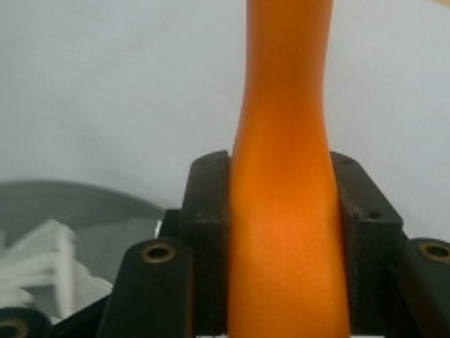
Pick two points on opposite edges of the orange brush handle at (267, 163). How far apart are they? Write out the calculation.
Physical size ≈ 2.1 cm
Opposite edges: (233, 163), (330, 163)
Apparent size = 330 - 233 = 97 px
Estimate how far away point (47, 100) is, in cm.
26.9
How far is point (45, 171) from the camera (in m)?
0.24
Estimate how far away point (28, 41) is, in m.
0.30
